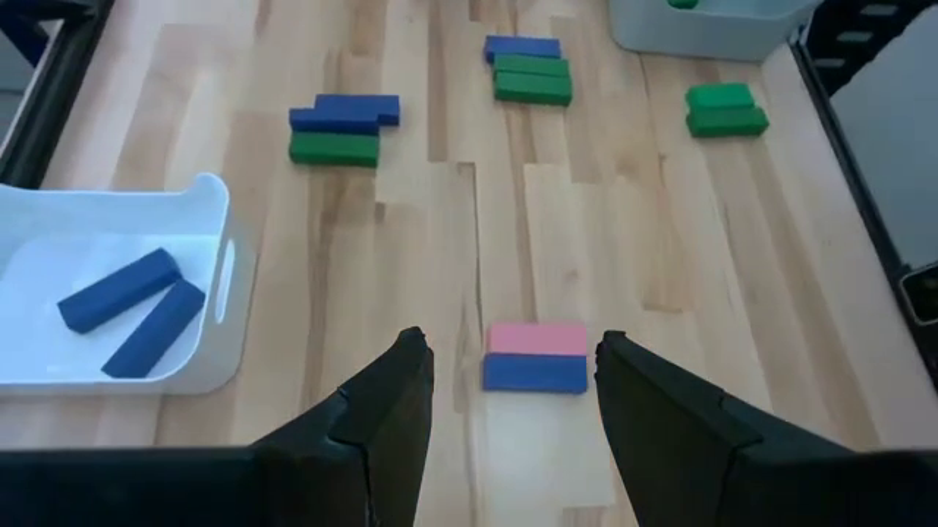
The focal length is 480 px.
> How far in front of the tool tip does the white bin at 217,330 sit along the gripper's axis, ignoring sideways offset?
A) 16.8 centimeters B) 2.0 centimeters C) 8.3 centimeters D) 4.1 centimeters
A)
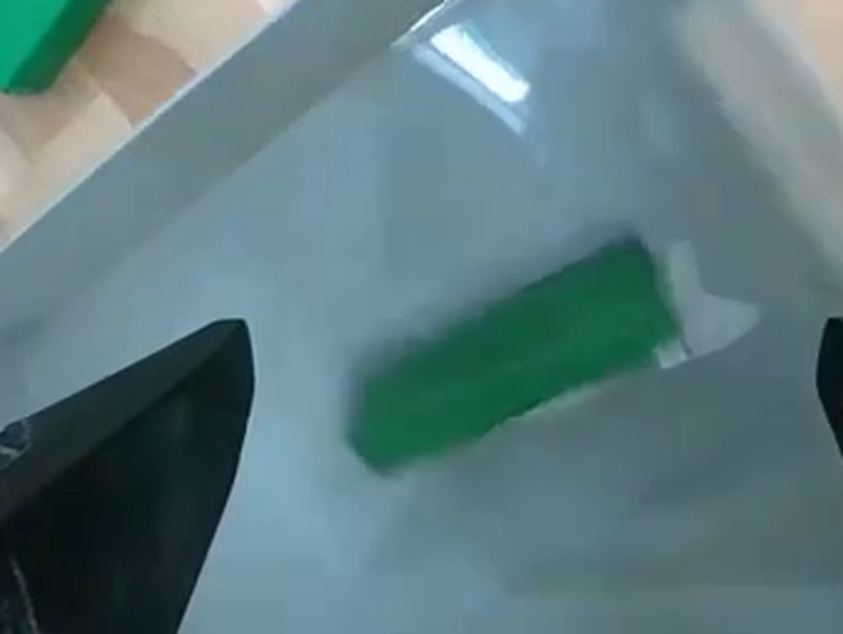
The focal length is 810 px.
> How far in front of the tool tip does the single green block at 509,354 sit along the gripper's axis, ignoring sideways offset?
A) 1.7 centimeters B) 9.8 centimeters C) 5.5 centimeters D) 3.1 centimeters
C)
